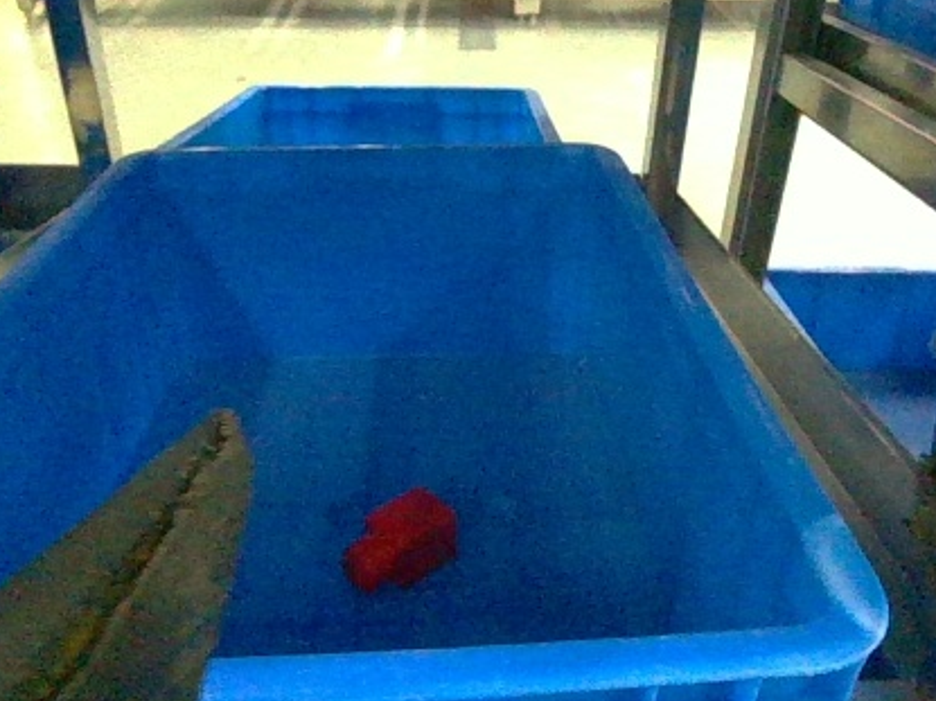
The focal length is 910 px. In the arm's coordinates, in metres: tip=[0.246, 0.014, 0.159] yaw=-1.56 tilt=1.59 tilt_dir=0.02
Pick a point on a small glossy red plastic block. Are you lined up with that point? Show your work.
Small glossy red plastic block: at (411, 533)
Going straight down, the gripper lands: below the image
Offset right in the image ≈ -0.047 m
Offset up in the image ≈ 0.253 m
Image right, in the arm's axes = (cos(yaw), sin(yaw)) = (cos(-1.56), sin(-1.56)) = (0.011, -1.000)
Image up, in the arm's axes = (-sin(yaw), cos(yaw)) = (1.000, 0.011)
Move = offset right × image right + offset up × image up = -0.047 × (0.011, -1.000) + 0.253 × (1.000, 0.011) = (0.252, 0.050) m
Goal = tip + move = (0.246, 0.014) + (0.252, 0.050) = (0.498, 0.064) m
Distance to move = √(0.252² + 0.050²) = 0.257 m
Lined up (within 0.02 m)? 0.257 ≥ 0.02, so no
